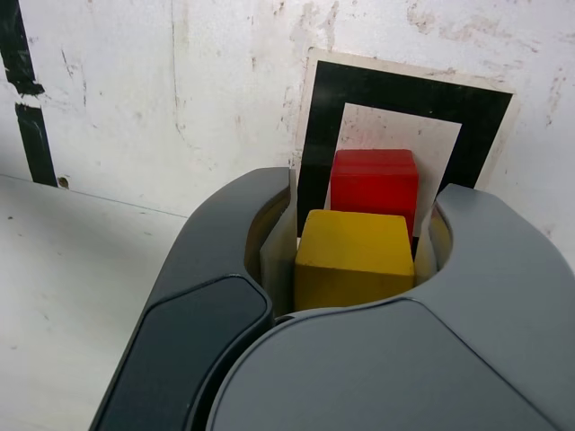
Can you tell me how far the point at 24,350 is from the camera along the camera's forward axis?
35.1 centimetres

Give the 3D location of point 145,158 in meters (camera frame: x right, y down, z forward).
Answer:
(-0.089, -0.037, 0.225)

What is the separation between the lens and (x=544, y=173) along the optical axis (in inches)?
7.22

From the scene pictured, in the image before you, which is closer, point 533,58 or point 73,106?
point 533,58

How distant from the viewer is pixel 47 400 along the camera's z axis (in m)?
0.39

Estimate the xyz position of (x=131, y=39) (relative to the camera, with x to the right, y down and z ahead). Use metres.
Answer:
(-0.085, -0.098, 0.193)

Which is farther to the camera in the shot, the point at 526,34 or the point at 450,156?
the point at 450,156

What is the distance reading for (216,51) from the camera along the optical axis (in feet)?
0.61

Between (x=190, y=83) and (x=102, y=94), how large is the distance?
2.28 inches

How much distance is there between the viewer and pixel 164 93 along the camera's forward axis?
0.20 m

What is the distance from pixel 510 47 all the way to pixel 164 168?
199mm

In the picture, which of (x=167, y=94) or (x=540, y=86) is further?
(x=167, y=94)

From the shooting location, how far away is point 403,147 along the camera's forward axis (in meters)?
0.19

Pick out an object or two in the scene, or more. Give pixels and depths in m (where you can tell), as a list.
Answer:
- yellow cube (353, 257)
- red cube (375, 188): 0.161 m

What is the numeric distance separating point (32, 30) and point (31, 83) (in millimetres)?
31

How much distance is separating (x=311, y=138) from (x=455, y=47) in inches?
3.27

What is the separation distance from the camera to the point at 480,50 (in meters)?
0.16

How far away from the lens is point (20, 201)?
0.26 metres
